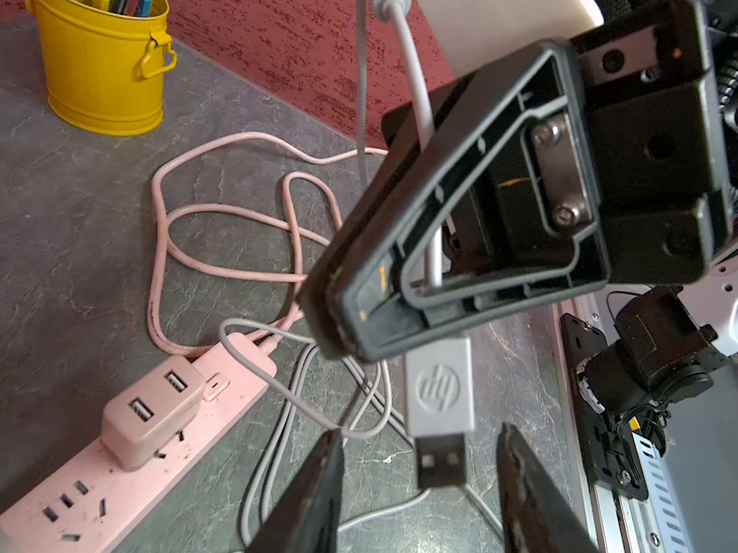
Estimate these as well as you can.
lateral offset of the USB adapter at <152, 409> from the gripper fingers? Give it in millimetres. Estimate: 131mm left.
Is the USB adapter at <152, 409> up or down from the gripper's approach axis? Shift down.
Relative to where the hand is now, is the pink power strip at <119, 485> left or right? Left.
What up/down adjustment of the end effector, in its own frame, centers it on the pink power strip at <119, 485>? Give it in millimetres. The gripper should go 110mm down.
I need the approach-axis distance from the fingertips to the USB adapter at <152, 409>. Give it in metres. Roughly 0.066m.
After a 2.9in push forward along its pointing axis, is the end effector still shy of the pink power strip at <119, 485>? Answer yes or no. No
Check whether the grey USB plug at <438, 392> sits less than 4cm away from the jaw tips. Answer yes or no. Yes
